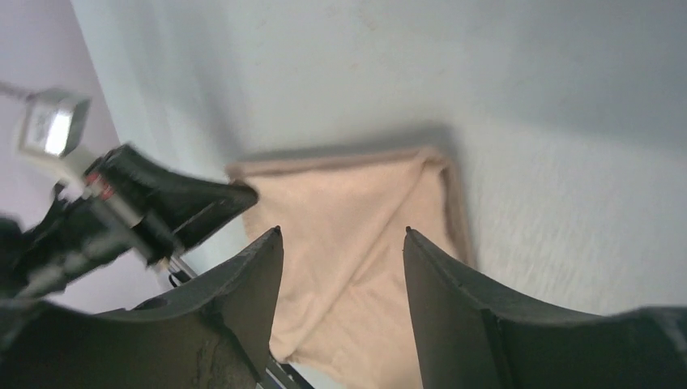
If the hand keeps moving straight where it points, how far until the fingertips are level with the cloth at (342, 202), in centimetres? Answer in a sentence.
Measured along the approach axis, the fingertips are short of the cloth by 7.8cm.
